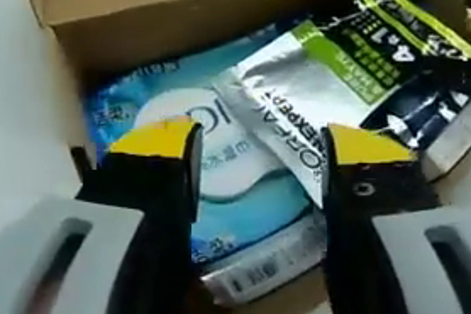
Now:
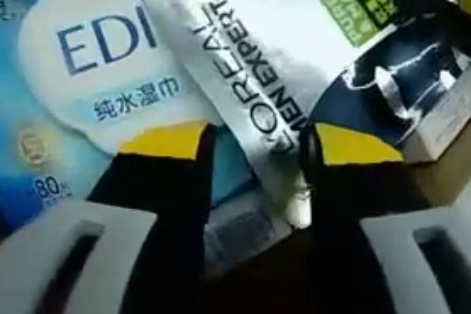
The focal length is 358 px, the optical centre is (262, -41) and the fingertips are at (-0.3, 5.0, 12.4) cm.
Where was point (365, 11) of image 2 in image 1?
[375, 79]
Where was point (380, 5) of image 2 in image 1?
[386, 73]
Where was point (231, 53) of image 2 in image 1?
[283, 121]
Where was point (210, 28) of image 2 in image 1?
[268, 107]
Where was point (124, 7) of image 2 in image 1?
[206, 100]
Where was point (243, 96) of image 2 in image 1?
[295, 146]
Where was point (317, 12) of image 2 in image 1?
[339, 87]
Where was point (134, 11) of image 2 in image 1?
[213, 102]
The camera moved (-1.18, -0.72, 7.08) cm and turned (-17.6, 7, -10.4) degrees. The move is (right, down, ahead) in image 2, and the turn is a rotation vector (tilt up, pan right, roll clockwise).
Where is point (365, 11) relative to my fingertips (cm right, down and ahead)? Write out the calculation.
Same point in image 1: (375, 79)
Lens distortion: too large to triangulate
Estimated depth ≈ 15.7 cm
Right of the camera ≈ 4.7 cm
Down from the camera ≈ 2.3 cm
From the fingertips = (right, down, depth) - fingertips = (4.7, 2.3, 15.7) - (-0.3, 5.0, 12.4) = (5.0, -2.7, 3.3) cm
Would closing now pinch that exact spot? no
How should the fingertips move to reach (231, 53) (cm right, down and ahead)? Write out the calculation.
Same point in image 1: (283, 121)
Lens distortion: too large to triangulate
Estimated depth ≈ 13.3 cm
Right of the camera = (x - centre x) × depth / focal length = (231 - 262) × 13.3 / 358 = -1.2 cm
Down from the camera = (y - centre y) × depth / focal length = (53 - (-41)) × 13.3 / 358 = 3.5 cm
From the fingertips = (right, down, depth) - fingertips = (-1.2, 3.5, 13.3) - (-0.3, 5.0, 12.4) = (-0.9, -1.5, 0.9) cm
Would closing now pinch that exact spot? maybe
